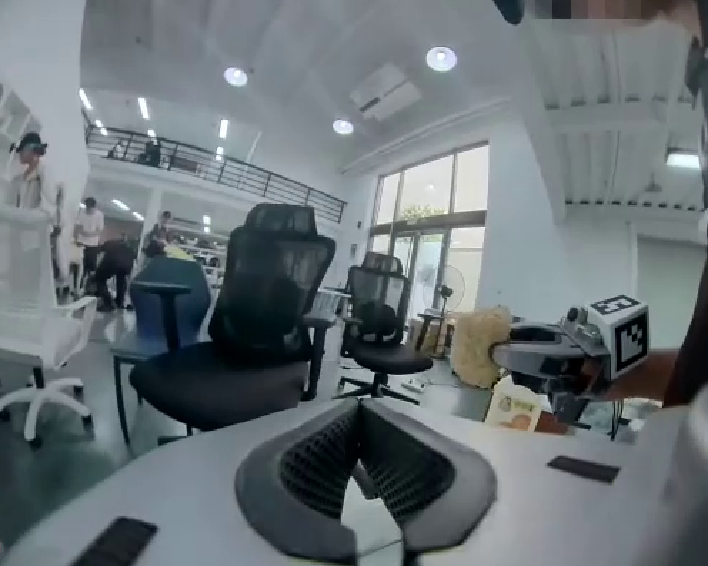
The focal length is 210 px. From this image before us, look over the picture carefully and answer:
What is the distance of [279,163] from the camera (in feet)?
19.148

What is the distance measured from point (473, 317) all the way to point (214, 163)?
681.0cm

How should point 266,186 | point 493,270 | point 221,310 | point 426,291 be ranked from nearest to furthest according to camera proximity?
point 221,310, point 493,270, point 426,291, point 266,186

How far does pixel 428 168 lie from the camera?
192.18 inches

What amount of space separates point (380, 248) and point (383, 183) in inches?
84.75

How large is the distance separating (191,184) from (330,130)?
13.572ft

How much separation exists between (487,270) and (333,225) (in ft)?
16.363

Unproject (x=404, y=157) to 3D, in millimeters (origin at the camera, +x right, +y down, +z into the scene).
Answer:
(1343, -3377, 5251)

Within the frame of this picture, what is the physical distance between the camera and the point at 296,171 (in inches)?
242.02

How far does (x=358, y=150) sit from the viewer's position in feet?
20.866

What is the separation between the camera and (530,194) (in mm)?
2711

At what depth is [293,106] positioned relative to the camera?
16.448 ft

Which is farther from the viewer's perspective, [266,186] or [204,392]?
[266,186]

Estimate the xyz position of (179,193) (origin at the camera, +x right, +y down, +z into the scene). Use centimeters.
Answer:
(-417.3, -217.3, 414.8)

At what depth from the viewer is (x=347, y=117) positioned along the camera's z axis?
515.5 centimetres

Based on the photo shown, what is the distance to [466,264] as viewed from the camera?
379.2 centimetres

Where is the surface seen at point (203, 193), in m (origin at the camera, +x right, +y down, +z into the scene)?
(-3.640, -2.195, 4.426)

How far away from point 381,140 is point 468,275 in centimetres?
448.1

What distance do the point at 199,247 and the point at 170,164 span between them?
91.60 inches

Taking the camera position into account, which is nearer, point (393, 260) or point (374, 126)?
point (393, 260)

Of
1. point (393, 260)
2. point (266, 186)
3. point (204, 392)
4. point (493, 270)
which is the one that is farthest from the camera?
point (266, 186)

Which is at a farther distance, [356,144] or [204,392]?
[356,144]

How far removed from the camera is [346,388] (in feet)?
5.260
